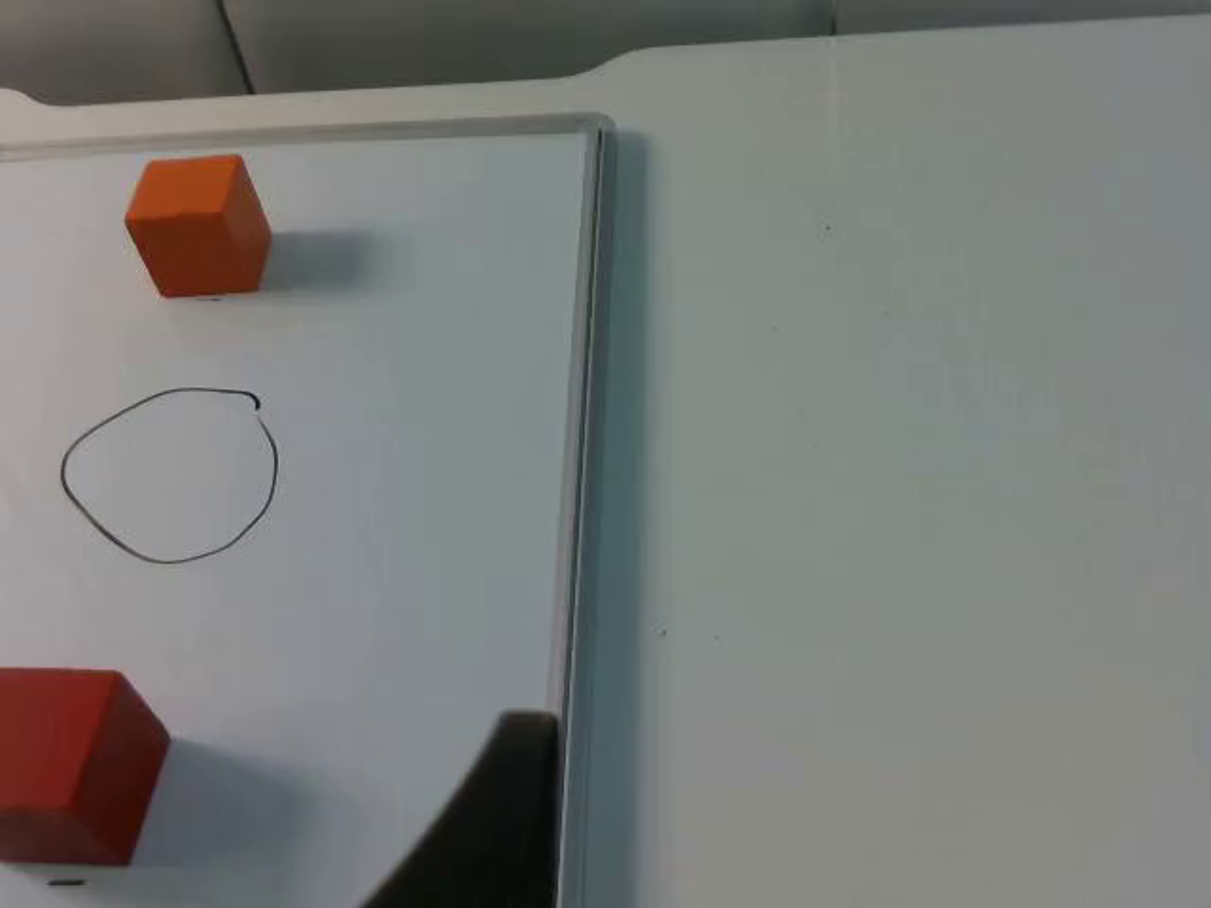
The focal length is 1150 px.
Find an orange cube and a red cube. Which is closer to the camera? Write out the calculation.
Orange cube: pixel (195, 226), depth: about 55.6 cm
Red cube: pixel (67, 763), depth: about 36.2 cm
Compare the depths: 36.2 < 55.6
Closer to the camera: red cube
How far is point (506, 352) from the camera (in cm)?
54.5
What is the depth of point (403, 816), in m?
0.402
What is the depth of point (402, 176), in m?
0.645
